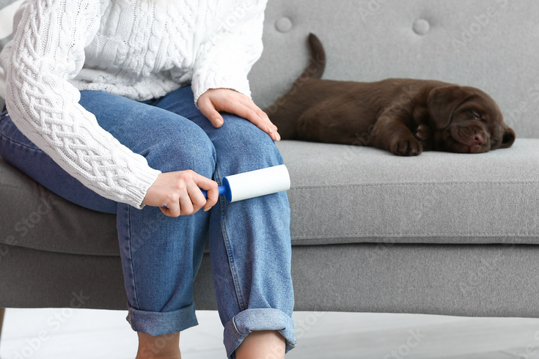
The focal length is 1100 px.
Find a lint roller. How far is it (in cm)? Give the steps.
Location: (254, 183)
Opposite edges: (203, 194), (288, 176)
Apparent size = √((288 - 203)² + (194 - 176)²) = 87 px
True size ≈ 13.4 cm
Depth = focal length · true size / apparent size = 1100 · 13.4 / 87 = 169.4 cm
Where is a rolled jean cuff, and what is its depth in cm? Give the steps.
Location: (161, 320)
Opposite edges: (128, 322), (196, 319)
Apparent size = √((196 - 128)² + (322 - 319)²) = 68 px
True size ≈ 10.9 cm
Depth = focal length · true size / apparent size = 1100 · 10.9 / 68 = 176.3 cm
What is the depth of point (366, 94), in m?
2.377
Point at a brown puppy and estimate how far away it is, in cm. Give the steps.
Location: (389, 113)
Opposite edges: (266, 108), (515, 132)
Apparent size = √((515 - 266)² + (132 - 108)²) = 250 px
True size ≈ 52.1 cm
Depth = focal length · true size / apparent size = 1100 · 52.1 / 250 = 229.2 cm
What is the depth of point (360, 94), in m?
2.384
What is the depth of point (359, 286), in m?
1.940
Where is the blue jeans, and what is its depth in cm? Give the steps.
Location: (183, 236)
Opposite edges: (80, 100), (293, 346)
Apparent size = √((293 - 80)² + (346 - 100)²) = 325 px
True size ≈ 51.5 cm
Depth = focal length · true size / apparent size = 1100 · 51.5 / 325 = 174.3 cm
